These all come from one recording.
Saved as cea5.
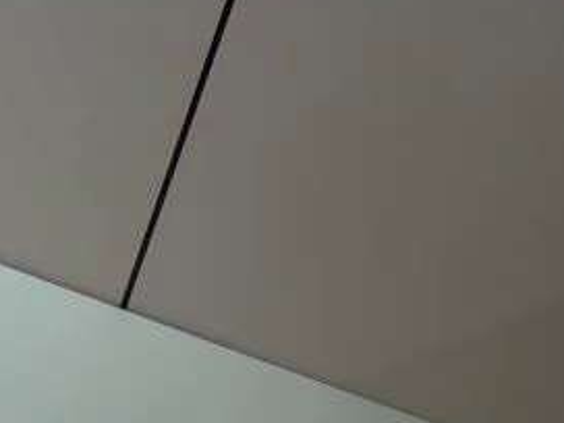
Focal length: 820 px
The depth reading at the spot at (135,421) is 0.45 meters.
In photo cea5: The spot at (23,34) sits 0.45 meters from the camera.
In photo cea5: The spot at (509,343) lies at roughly 0.52 meters from the camera.
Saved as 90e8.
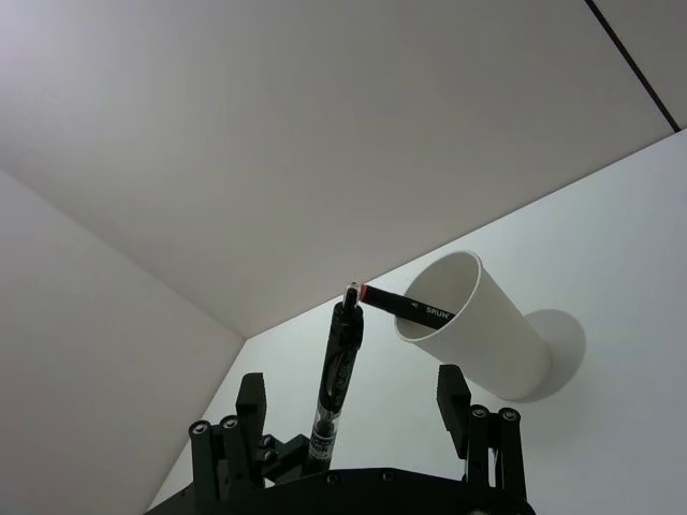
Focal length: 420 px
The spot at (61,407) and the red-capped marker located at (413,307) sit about 0.76 meters from each other.
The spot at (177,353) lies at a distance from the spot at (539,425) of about 0.80 meters.
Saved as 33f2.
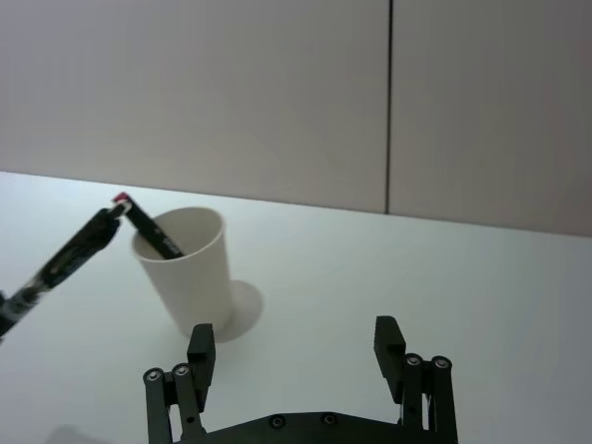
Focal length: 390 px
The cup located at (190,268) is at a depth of 0.34 meters.
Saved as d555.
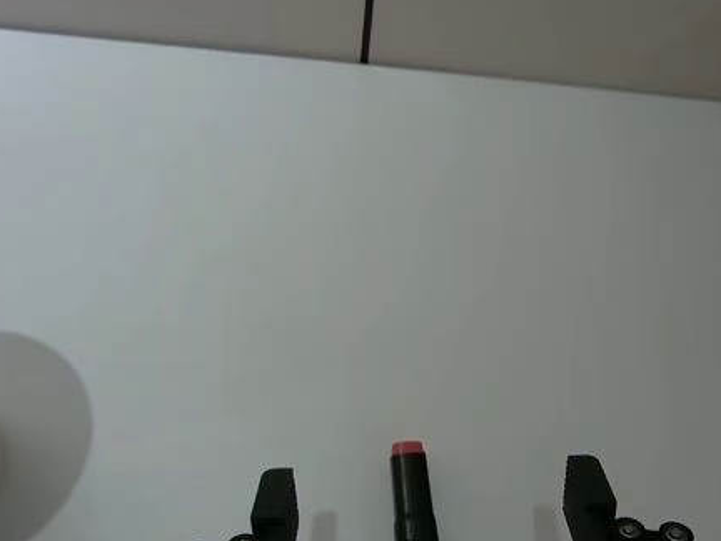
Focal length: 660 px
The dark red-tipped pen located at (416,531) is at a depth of 0.23 meters.
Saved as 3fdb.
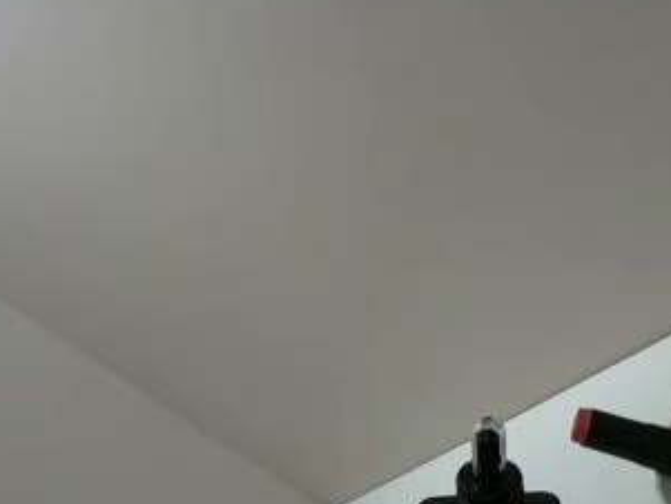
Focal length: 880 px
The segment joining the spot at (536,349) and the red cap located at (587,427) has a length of 0.37 meters.
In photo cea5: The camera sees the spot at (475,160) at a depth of 0.47 meters.
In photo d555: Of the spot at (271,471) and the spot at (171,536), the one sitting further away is the spot at (171,536).
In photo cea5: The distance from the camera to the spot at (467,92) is 0.45 meters.
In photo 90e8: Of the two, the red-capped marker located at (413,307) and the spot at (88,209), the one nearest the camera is the red-capped marker located at (413,307).
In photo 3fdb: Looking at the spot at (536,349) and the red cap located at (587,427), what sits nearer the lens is the red cap located at (587,427).
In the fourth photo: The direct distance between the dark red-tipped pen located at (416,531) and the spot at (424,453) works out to 0.03 meters.
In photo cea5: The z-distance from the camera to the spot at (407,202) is 0.48 meters.
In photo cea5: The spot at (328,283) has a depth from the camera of 0.51 meters.
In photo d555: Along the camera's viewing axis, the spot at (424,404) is 0.28 meters out.
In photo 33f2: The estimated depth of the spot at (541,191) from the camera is 0.47 meters.
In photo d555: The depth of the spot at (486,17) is 0.36 meters.
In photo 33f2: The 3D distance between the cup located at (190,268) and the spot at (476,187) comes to 0.36 meters.
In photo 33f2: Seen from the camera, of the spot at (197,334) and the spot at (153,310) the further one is the spot at (153,310).
